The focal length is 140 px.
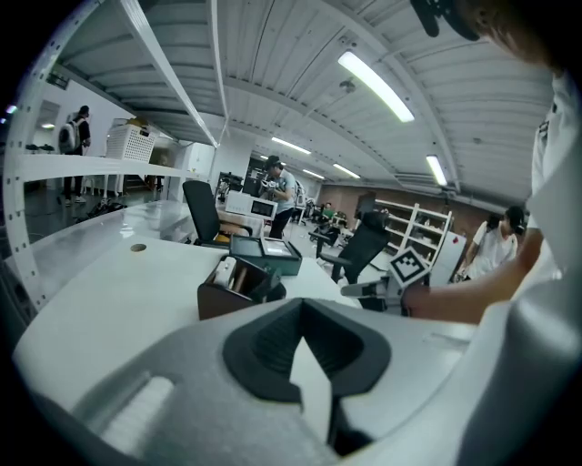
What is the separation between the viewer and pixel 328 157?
4512mm

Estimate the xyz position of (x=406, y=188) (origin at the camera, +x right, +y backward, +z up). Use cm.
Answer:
(352.5, -365.9, 132.3)

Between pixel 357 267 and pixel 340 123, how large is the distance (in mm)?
2952

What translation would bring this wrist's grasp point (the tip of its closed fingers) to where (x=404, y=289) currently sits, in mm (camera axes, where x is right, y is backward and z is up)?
(184, -90, -55)

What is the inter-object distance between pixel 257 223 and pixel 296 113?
7.504 ft

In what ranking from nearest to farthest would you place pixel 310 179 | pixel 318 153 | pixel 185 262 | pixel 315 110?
pixel 185 262
pixel 315 110
pixel 318 153
pixel 310 179

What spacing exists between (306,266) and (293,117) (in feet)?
11.469

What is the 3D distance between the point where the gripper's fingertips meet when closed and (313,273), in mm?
451

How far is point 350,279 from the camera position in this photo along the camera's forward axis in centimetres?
106.5

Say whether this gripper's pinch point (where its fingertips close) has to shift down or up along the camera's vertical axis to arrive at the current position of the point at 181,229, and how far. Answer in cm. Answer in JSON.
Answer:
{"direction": "up", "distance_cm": 5.2}

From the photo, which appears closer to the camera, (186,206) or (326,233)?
(186,206)

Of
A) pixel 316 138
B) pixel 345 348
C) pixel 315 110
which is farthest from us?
pixel 316 138

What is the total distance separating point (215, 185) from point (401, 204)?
637.3 cm

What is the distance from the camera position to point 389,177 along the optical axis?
13.244ft

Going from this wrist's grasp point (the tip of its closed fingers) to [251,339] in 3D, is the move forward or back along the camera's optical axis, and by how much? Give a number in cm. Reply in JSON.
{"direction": "back", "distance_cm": 5.9}

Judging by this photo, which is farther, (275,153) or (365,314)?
(275,153)

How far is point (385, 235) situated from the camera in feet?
3.096

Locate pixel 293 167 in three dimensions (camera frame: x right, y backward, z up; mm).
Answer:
(-164, -4744, 2290)

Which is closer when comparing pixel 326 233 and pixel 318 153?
pixel 326 233

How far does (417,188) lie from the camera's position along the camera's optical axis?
3.287 m

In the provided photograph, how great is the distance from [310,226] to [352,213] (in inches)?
63.27

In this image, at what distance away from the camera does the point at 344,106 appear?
6.122 ft

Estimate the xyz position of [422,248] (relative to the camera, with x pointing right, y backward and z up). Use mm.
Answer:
(3448, -3013, -534)

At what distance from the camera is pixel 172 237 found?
36.16 inches

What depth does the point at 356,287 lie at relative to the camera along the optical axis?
0.916 ft

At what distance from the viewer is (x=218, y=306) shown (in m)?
0.173

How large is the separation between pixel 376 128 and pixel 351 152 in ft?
4.707
